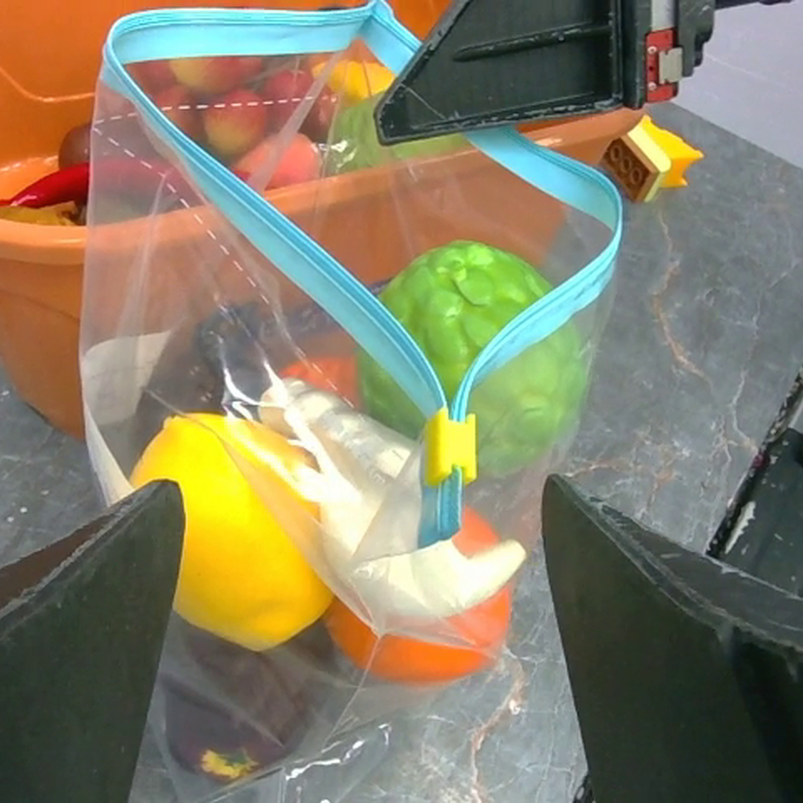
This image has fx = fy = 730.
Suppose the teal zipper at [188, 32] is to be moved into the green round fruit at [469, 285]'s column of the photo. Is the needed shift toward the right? yes
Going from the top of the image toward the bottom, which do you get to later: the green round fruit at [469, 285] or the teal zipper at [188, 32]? the green round fruit
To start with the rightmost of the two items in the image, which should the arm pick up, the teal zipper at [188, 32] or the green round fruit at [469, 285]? the green round fruit
